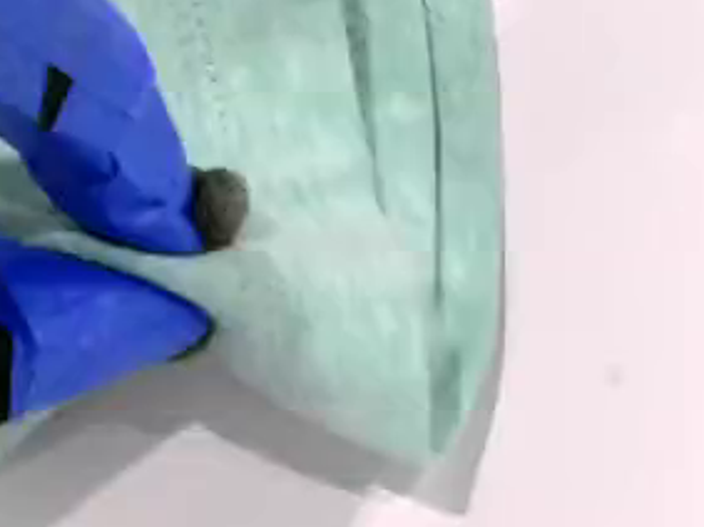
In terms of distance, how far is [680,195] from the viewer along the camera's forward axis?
0.458ft

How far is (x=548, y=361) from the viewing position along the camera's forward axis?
5.54 inches

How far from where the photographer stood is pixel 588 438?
137 mm

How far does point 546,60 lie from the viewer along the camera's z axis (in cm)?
15.0

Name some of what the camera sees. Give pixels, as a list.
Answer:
- shirt [322, 60]

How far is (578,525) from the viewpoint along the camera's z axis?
0.442ft

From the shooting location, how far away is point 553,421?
0.455ft
